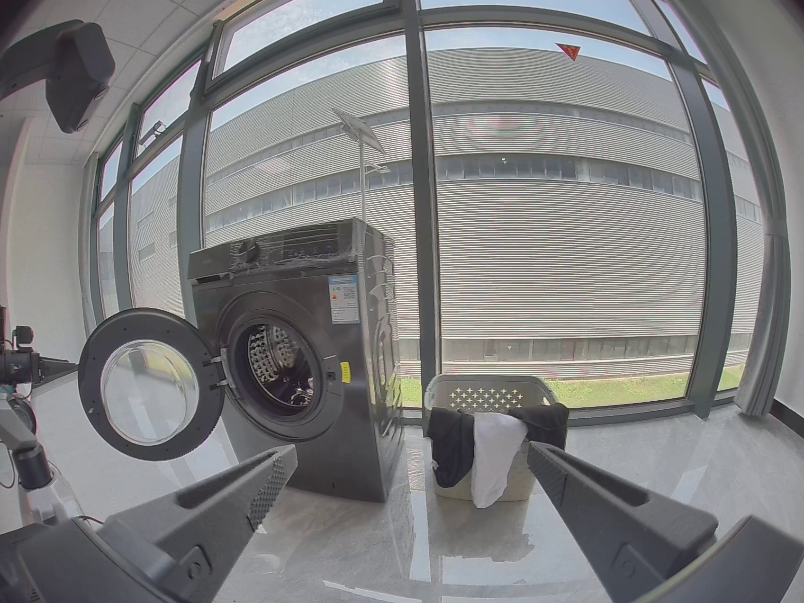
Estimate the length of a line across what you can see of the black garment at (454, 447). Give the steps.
Real span ≈ 10.9 cm
Edge pixels: (431, 447), (474, 447)
Span in pixels = 474 - 431 = 43 px
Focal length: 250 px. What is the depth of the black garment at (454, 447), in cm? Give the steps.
Distance = focal length · real span / span in pixels = 250 · 10.9 / 43 = 63.4 cm
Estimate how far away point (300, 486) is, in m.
0.708
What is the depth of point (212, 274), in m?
0.572
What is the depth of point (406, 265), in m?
0.978
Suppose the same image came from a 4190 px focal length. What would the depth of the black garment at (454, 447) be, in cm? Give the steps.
Distance = focal length · real span / span in pixels = 4190 · 10.9 / 43 = 1062.1 cm
